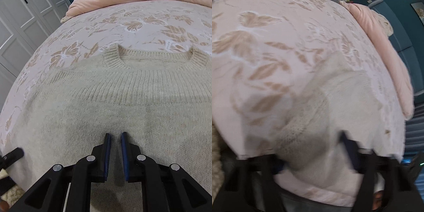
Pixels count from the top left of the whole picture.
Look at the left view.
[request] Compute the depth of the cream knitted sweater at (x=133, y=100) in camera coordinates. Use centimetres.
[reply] The camera is 13.0 centimetres from the cream knitted sweater at (x=133, y=100).
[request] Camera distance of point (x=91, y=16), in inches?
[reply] It's roughly 18.2 inches from the lens.
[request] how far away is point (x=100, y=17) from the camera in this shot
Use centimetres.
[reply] I'd say 40.0 centimetres.
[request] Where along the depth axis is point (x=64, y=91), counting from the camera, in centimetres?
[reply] 18.1 centimetres from the camera.
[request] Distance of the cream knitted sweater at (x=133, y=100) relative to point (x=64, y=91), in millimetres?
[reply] My estimate is 118 millimetres.
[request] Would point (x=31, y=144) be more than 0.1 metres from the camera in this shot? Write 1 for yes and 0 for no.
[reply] 1
